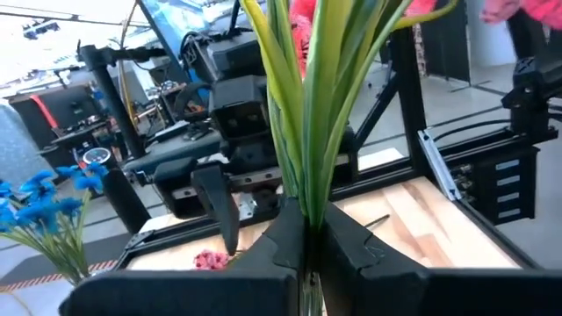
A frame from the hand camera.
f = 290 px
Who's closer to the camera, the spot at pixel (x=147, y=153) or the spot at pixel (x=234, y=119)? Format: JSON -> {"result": "spot at pixel (x=234, y=119)"}
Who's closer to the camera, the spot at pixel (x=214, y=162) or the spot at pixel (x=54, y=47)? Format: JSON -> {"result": "spot at pixel (x=214, y=162)"}
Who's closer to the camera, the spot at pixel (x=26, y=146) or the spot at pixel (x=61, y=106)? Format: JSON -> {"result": "spot at pixel (x=61, y=106)"}
